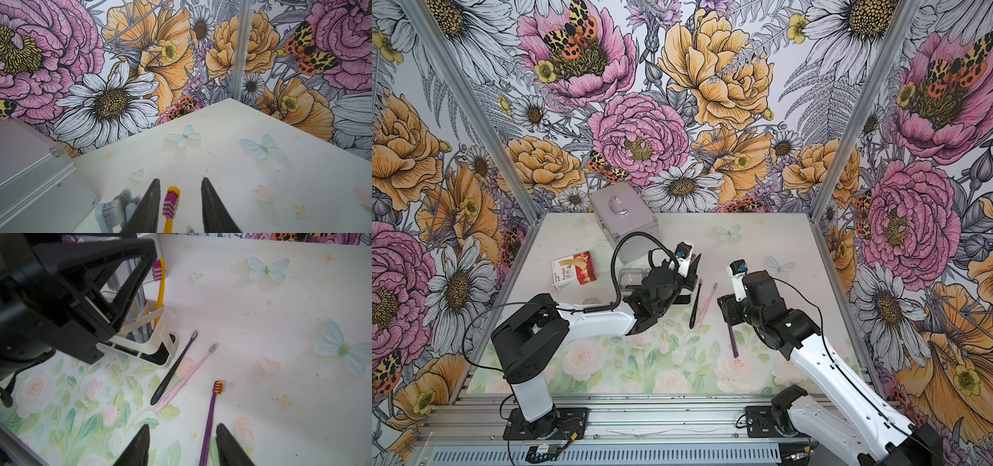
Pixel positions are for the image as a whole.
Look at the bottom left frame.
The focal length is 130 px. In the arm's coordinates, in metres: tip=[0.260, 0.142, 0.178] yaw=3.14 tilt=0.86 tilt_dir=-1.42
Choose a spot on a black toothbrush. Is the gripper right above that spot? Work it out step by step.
Black toothbrush: at (173, 368)
Where the gripper would land: (198, 417)
Error right in the picture ≈ -0.052 m
Error up in the picture ≈ 0.094 m
Picture right, in the arm's axes = (cos(yaw), sin(yaw)) = (cos(3.14), sin(3.14)) = (-1.000, 0.002)
Picture up, in the arm's axes = (-sin(yaw), cos(yaw)) = (-0.002, -1.000)
Move = error right × picture right + error up × picture up = -0.052 × (-1.000, 0.002) + 0.094 × (-0.002, -1.000) = (0.052, -0.094) m
Goal = tip + move = (0.260, 0.142) + (0.052, -0.094) = (0.312, 0.048) m
Distance to move = √(0.052² + (-0.094)²) = 0.107 m
Lined up (within 0.02 m)? 0.107 ≥ 0.02, so no
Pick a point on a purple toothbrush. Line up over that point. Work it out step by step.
Purple toothbrush: at (211, 410)
Where the gripper would land: (198, 417)
Error right in the picture ≈ 0.026 m
Error up in the picture ≈ 0.012 m
Picture right, in the arm's axes = (cos(yaw), sin(yaw)) = (cos(3.14), sin(3.14)) = (-1.000, 0.002)
Picture up, in the arm's axes = (-sin(yaw), cos(yaw)) = (-0.002, -1.000)
Move = error right × picture right + error up × picture up = 0.026 × (-1.000, 0.002) + 0.012 × (-0.002, -1.000) = (-0.026, -0.012) m
Goal = tip + move = (0.260, 0.142) + (-0.026, -0.012) = (0.234, 0.130) m
Distance to move = √((-0.026)² + (-0.012)²) = 0.029 m
Already lined up (within 0.02 m)? 0.029 ≥ 0.02, so no
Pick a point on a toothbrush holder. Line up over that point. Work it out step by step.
Toothbrush holder: at (154, 334)
Where the gripper would land: (198, 417)
Error right in the picture ≈ -0.056 m
Error up in the picture ≈ 0.115 m
Picture right, in the arm's axes = (cos(yaw), sin(yaw)) = (cos(3.14), sin(3.14)) = (-1.000, 0.002)
Picture up, in the arm's axes = (-sin(yaw), cos(yaw)) = (-0.002, -1.000)
Move = error right × picture right + error up × picture up = -0.056 × (-1.000, 0.002) + 0.115 × (-0.002, -1.000) = (0.056, -0.115) m
Goal = tip + move = (0.260, 0.142) + (0.056, -0.115) = (0.316, 0.027) m
Distance to move = √(0.056² + (-0.115)²) = 0.128 m
Already lined up (within 0.02 m)? 0.128 ≥ 0.02, so no
